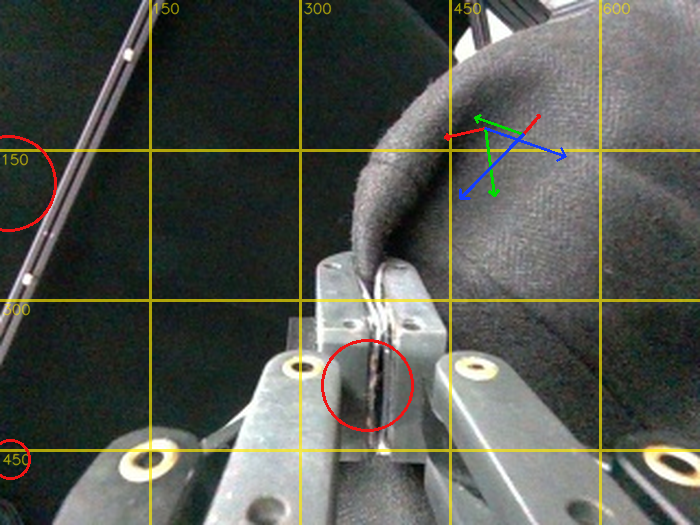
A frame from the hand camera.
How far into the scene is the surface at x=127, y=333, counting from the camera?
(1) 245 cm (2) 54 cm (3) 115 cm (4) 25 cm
3
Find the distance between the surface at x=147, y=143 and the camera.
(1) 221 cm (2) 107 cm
2
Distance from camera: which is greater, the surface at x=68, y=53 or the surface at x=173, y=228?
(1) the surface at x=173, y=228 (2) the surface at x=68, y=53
1
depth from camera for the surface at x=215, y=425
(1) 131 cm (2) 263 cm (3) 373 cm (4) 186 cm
1
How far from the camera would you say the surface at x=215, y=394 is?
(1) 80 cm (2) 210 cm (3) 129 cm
3
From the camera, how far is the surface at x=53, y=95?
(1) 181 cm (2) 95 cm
2
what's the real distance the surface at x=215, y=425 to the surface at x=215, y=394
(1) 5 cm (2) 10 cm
2
